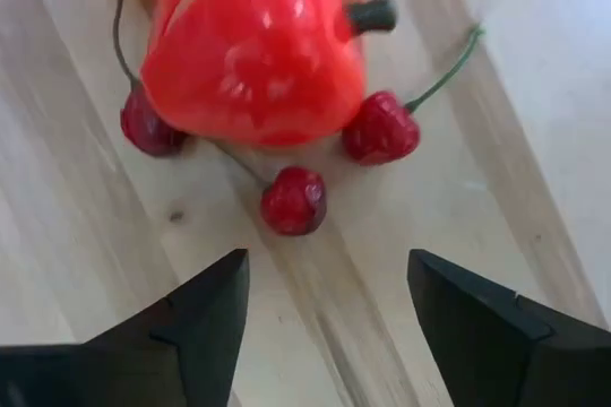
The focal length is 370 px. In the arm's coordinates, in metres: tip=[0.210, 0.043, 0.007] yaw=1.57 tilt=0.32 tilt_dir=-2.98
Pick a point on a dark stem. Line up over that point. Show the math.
Dark stem: pixel (478, 32)
Going straight down, the gripper lands at: (336, 251)
Offset right in the image ≈ 0.048 m
Offset up in the image ≈ 0.077 m
Image right, in the arm's axes = (cos(yaw), sin(yaw)) = (cos(1.57), sin(1.57)) = (0.001, 1.000)
Image up, in the arm's axes = (-sin(yaw), cos(yaw)) = (-1.000, 0.001)
Move = offset right × image right + offset up × image up = 0.048 × (0.001, 1.000) + 0.077 × (-1.000, 0.001) = (-0.077, 0.048) m
Goal = tip + move = (0.210, 0.043) + (-0.077, 0.048) = (0.133, 0.091) m
Distance to move = √((-0.077)² + 0.048²) = 0.091 m
Lined up already (within 0.02 m)? 0.091 ≥ 0.02, so no
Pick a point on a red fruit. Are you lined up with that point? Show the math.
Red fruit: pixel (294, 198)
Going straight down, the gripper lands at: (336, 251)
Offset right in the image ≈ -0.014 m
Offset up in the image ≈ 0.020 m
Image right, in the arm's axes = (cos(yaw), sin(yaw)) = (cos(1.57), sin(1.57)) = (0.001, 1.000)
Image up, in the arm's axes = (-sin(yaw), cos(yaw)) = (-1.000, 0.001)
Move = offset right × image right + offset up × image up = -0.014 × (0.001, 1.000) + 0.020 × (-1.000, 0.001) = (-0.020, -0.014) m
Goal = tip + move = (0.210, 0.043) + (-0.020, -0.014) = (0.190, 0.029) m
Distance to move = √((-0.020)² + (-0.014)²) = 0.024 m
Lined up (within 0.02 m)? 0.024 ≥ 0.02, so no
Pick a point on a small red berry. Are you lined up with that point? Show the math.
Small red berry: pixel (148, 131)
Going straight down, the gripper lands at: (336, 251)
Offset right in the image ≈ -0.059 m
Offset up in the image ≈ 0.040 m
Image right, in the arm's axes = (cos(yaw), sin(yaw)) = (cos(1.57), sin(1.57)) = (0.001, 1.000)
Image up, in the arm's axes = (-sin(yaw), cos(yaw)) = (-1.000, 0.001)
Move = offset right × image right + offset up × image up = -0.059 × (0.001, 1.000) + 0.040 × (-1.000, 0.001) = (-0.040, -0.059) m
Goal = tip + move = (0.210, 0.043) + (-0.040, -0.059) = (0.170, -0.016) m
Distance to move = √((-0.040)² + (-0.059)²) = 0.071 m
Lined up (within 0.02 m)? 0.071 ≥ 0.02, so no
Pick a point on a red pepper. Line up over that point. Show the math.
Red pepper: pixel (254, 77)
Going straight down, the gripper lands at: (336, 251)
Offset right in the image ≈ -0.021 m
Offset up in the image ≈ 0.047 m
Image right, in the arm's axes = (cos(yaw), sin(yaw)) = (cos(1.57), sin(1.57)) = (0.001, 1.000)
Image up, in the arm's axes = (-sin(yaw), cos(yaw)) = (-1.000, 0.001)
Move = offset right × image right + offset up × image up = -0.021 × (0.001, 1.000) + 0.047 × (-1.000, 0.001) = (-0.047, -0.021) m
Goal = tip + move = (0.210, 0.043) + (-0.047, -0.021) = (0.163, 0.022) m
Distance to move = √((-0.047)² + (-0.021)²) = 0.051 m
Lined up already (within 0.02 m)? 0.051 ≥ 0.02, so no
